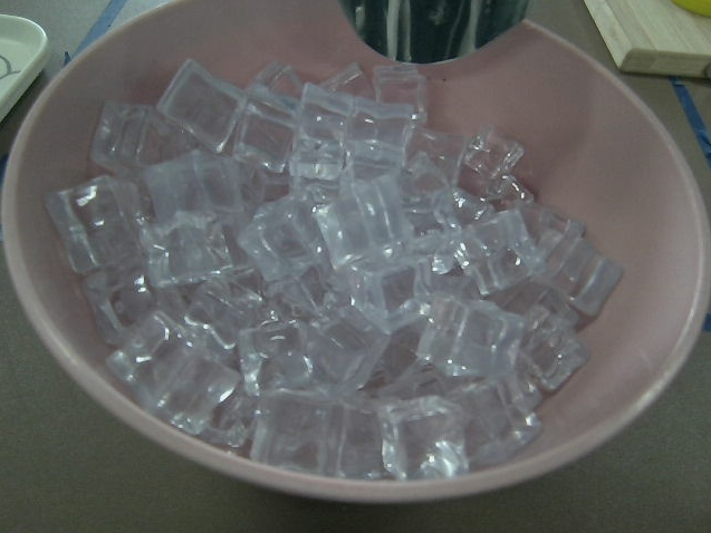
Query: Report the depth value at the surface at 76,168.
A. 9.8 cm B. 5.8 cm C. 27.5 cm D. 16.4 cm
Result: D
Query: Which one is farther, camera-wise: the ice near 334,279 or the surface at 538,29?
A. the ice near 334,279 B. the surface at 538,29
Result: B
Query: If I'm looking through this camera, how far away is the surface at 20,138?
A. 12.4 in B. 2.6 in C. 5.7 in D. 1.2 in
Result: C
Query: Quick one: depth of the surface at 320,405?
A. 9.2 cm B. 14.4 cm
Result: B
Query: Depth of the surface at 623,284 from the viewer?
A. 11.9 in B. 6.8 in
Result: B
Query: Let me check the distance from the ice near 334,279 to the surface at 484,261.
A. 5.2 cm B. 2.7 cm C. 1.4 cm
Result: A
